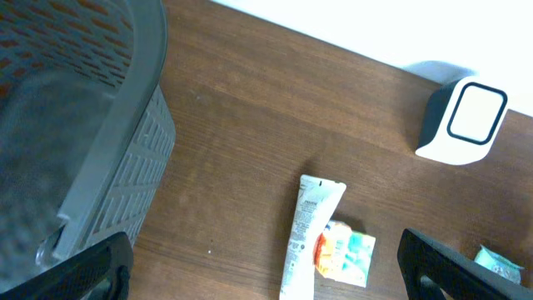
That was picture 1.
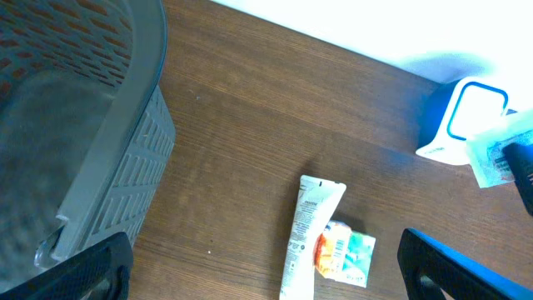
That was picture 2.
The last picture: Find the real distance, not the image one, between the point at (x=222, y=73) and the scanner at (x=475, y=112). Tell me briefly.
Roughly 39.5 cm in a straight line.
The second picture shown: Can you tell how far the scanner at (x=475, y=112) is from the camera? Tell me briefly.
40.1 cm, roughly.
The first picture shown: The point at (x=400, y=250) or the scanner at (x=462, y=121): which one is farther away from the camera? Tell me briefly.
The scanner at (x=462, y=121), I'd say.
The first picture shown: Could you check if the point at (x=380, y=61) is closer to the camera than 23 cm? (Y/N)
N
